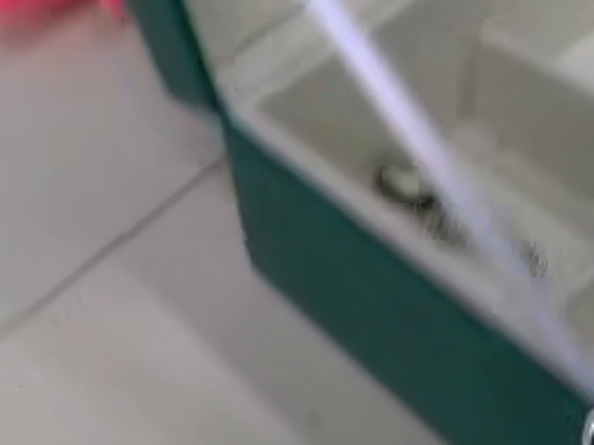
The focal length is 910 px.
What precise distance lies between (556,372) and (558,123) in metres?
0.11

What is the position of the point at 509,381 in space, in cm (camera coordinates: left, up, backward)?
(-4.2, -3.2, -18.2)

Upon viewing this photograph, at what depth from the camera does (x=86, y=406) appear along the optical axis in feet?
0.82

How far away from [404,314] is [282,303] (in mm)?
65

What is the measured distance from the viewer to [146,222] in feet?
0.96

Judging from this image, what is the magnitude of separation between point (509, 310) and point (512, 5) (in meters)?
0.13

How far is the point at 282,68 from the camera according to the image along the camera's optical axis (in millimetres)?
242

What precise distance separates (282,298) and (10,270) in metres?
0.09

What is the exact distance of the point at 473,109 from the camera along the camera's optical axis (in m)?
0.28

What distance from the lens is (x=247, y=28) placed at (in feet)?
0.82

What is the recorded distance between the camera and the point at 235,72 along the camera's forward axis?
0.24 meters

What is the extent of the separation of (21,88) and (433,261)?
0.21 meters

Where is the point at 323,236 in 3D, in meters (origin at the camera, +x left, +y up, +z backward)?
(-0.006, -0.004, -0.219)

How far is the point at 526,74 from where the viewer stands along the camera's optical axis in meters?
0.27

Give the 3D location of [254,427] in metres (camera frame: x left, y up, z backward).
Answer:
(0.011, -0.055, -0.238)

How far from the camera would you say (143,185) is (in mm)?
302

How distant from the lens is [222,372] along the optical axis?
0.25 meters
